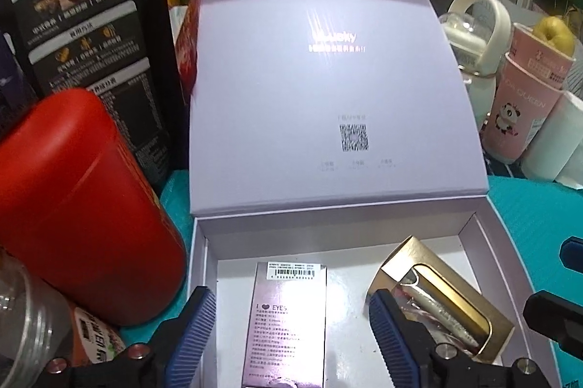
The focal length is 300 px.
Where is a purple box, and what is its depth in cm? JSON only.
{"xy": [286, 331], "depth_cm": 18.1}
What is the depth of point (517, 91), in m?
0.24
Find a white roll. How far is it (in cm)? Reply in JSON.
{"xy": [539, 154], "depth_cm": 27.9}
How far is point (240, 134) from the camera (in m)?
0.19
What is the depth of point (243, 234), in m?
0.20
